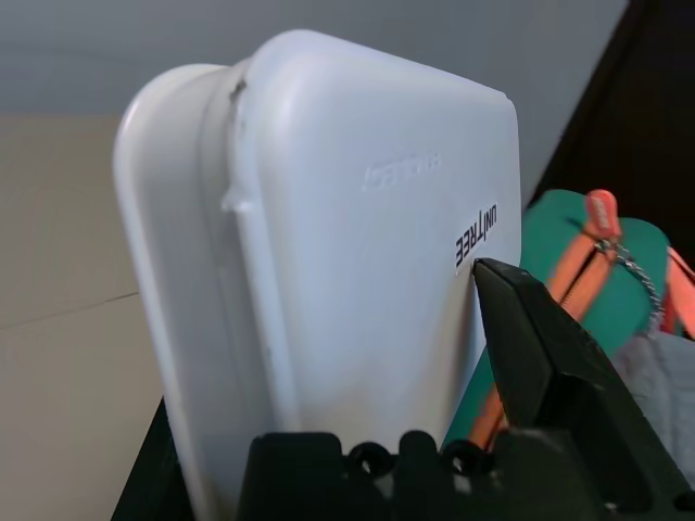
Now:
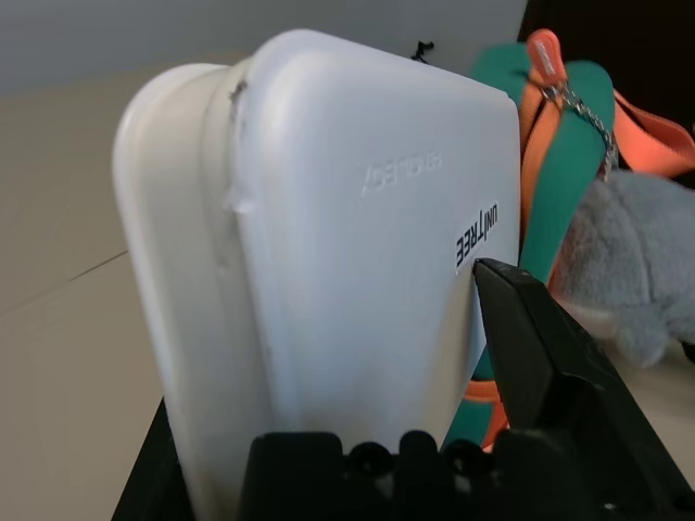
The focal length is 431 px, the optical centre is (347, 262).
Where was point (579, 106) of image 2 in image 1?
[629, 263]
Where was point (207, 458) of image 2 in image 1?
moved
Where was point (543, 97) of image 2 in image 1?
[597, 246]
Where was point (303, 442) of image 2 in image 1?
on the gripper
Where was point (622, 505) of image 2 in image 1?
on the gripper
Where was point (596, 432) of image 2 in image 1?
on the gripper
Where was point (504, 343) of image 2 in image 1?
on the gripper
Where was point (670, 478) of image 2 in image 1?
on the gripper
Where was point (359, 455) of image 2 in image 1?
on the gripper
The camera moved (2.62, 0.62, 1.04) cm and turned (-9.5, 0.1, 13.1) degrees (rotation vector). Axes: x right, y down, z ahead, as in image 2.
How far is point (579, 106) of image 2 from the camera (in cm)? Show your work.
Same point in image 1: (629, 263)
Lens distortion: small
With the camera's turn undone = (629, 263) rotated by (9.5, -0.1, -13.1) degrees = (620, 126)
Parallax in x = 620 − 579 = 41 px
Pixels from centre = 620 − 347 = 273 px
Depth = (focal length × move right − pixels from centre × move ahead) / parallax = (431 × 2.62 − 273 × 1.04) / 41 = (1129.22 − 283.92) / 41 = 845.3 / 41 = 20.6 cm
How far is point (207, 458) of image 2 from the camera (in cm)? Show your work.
Same point in image 1: it moved, so can't triangulate
Depth ≈ 7.2 cm
